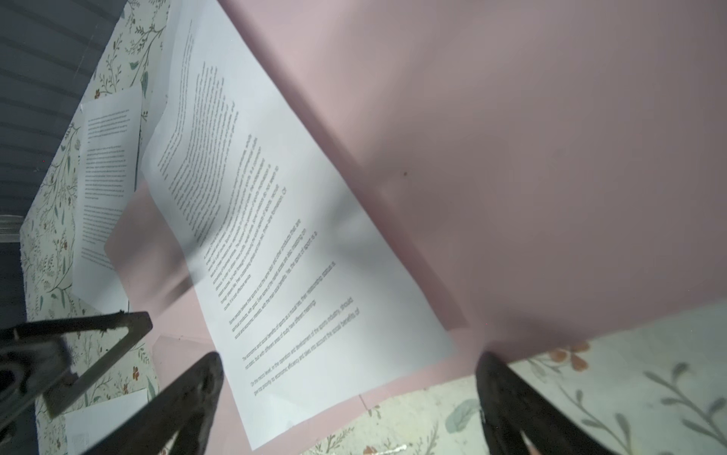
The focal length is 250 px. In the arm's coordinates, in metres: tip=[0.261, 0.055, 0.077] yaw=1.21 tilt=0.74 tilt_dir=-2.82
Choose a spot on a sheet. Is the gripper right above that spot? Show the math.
Sheet: pixel (311, 342)
Where the gripper would land: (404, 320)
Offset right in the image ≈ -0.068 m
Offset up in the image ≈ -0.023 m
Image right, in the arm's axes = (cos(yaw), sin(yaw)) = (cos(1.21), sin(1.21)) = (0.353, 0.936)
Image up, in the arm's axes = (-sin(yaw), cos(yaw)) = (-0.936, 0.353)
Move = offset right × image right + offset up × image up = -0.068 × (0.353, 0.936) + (-0.023) × (-0.936, 0.353) = (-0.002, -0.072) m
New position = tip + move = (0.261, 0.055) + (-0.002, -0.072) = (0.259, -0.017) m
Distance to move = √((-0.002)² + (-0.072)²) = 0.072 m
Lined up (within 0.02 m)? 0.072 ≥ 0.02, so no
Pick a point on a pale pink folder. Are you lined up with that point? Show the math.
Pale pink folder: pixel (518, 130)
Where the gripper would land: (404, 320)
Offset right in the image ≈ 0.062 m
Offset up in the image ≈ 0.095 m
Image right, in the arm's axes = (cos(yaw), sin(yaw)) = (cos(1.21), sin(1.21)) = (0.353, 0.936)
Image up, in the arm's axes = (-sin(yaw), cos(yaw)) = (-0.936, 0.353)
Move = offset right × image right + offset up × image up = 0.062 × (0.353, 0.936) + 0.095 × (-0.936, 0.353) = (-0.067, 0.092) m
New position = tip + move = (0.261, 0.055) + (-0.067, 0.092) = (0.194, 0.147) m
Distance to move = √((-0.067)² + 0.092²) = 0.114 m
Lined up (within 0.02 m)? 0.114 ≥ 0.02, so no
